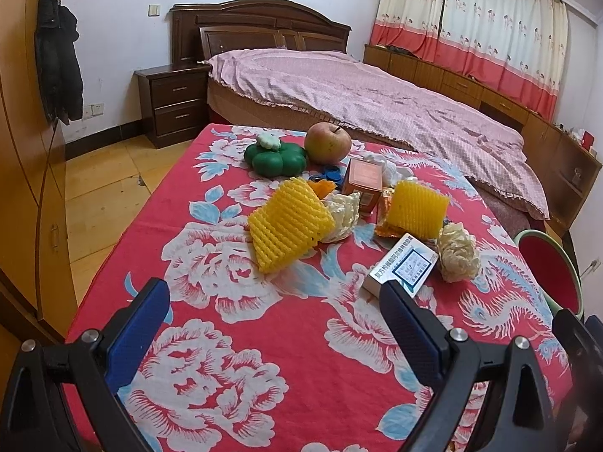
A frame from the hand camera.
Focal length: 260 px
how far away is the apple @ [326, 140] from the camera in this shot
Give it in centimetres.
The apple @ [326, 140] sits about 37.3 cm away.

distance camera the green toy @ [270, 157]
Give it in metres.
Estimated at 0.361 m.

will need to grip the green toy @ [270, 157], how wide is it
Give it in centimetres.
I'd say 9.3 cm.

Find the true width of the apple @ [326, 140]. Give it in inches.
Somewhere near 2.9 in.

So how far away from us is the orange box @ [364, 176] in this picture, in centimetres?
The depth is 30.3 cm.

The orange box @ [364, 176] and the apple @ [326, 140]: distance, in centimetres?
That's roughly 9.9 cm.

